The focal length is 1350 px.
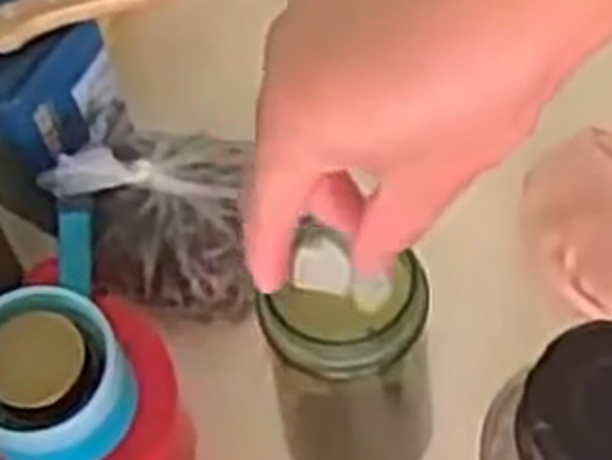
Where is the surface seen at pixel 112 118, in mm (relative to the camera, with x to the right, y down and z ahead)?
(-100, -57, 696)

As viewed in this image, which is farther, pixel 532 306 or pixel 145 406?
pixel 532 306

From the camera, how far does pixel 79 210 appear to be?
25.26 inches

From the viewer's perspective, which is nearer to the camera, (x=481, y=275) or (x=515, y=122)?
(x=515, y=122)

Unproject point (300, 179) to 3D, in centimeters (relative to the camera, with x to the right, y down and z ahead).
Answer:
(-0.2, -1.6, 43.3)

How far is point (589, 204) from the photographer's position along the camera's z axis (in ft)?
2.261

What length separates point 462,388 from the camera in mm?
645

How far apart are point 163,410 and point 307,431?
77 millimetres

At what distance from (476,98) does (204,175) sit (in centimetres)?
28.6

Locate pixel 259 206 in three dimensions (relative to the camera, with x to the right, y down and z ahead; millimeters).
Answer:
(-15, -8, 447)

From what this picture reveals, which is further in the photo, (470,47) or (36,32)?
(36,32)

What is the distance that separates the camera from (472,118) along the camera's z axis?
0.405 metres

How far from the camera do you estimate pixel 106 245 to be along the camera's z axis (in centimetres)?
67.1

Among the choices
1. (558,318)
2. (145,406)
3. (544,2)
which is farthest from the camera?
(558,318)

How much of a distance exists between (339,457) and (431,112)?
275 millimetres

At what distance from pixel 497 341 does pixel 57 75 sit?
24.7cm

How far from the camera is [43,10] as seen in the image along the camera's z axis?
0.623m

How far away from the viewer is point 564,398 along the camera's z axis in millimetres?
459

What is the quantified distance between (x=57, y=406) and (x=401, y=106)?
0.228 meters

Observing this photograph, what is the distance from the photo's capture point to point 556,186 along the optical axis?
695 mm

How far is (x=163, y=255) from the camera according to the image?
26.49 inches

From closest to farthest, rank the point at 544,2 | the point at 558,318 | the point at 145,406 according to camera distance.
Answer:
1. the point at 544,2
2. the point at 145,406
3. the point at 558,318

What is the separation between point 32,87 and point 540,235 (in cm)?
26.2
